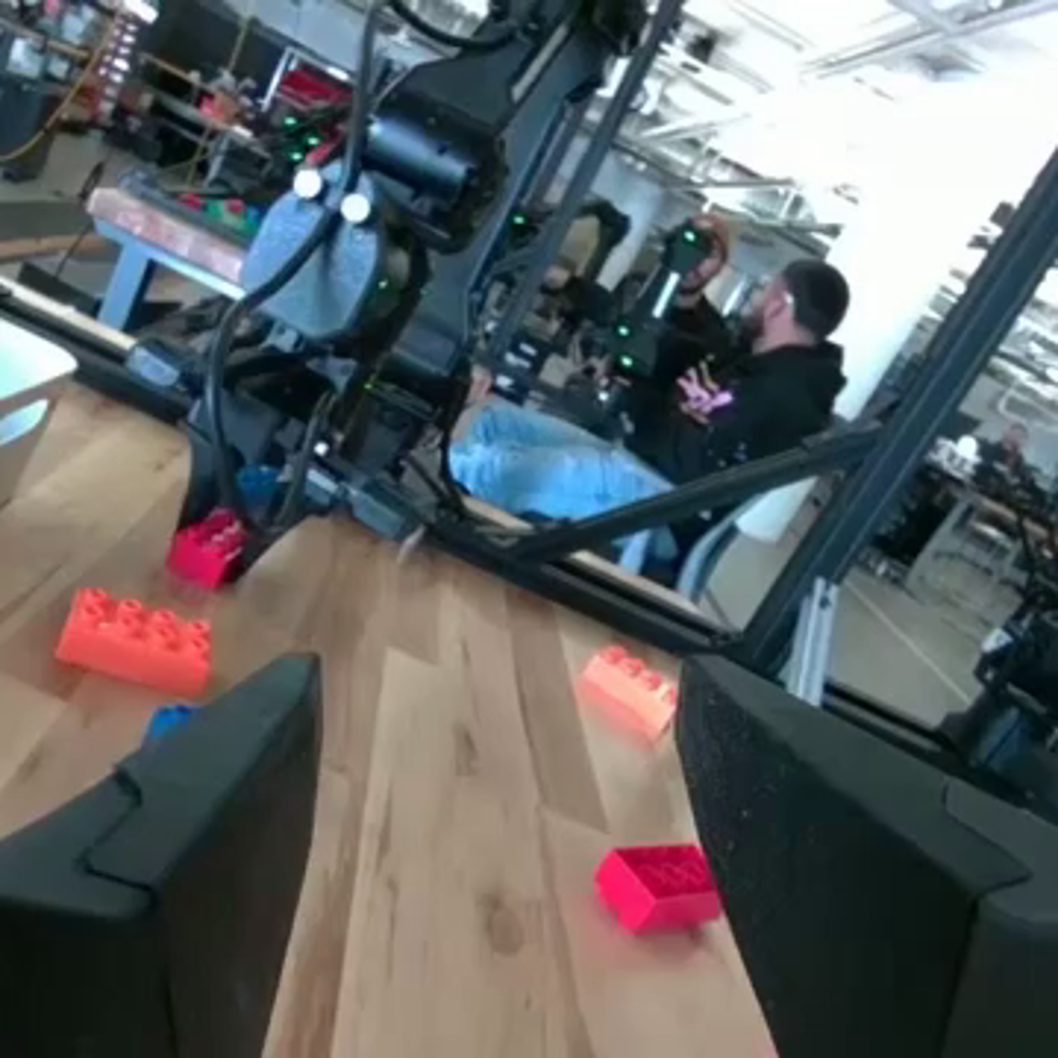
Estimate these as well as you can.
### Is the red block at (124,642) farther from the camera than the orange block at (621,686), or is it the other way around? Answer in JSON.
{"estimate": "orange block"}

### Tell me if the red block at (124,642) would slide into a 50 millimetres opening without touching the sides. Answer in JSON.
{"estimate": true}

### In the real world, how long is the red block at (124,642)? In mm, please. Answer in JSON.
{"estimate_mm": 64}

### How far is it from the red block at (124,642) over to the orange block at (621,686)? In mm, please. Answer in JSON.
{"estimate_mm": 351}

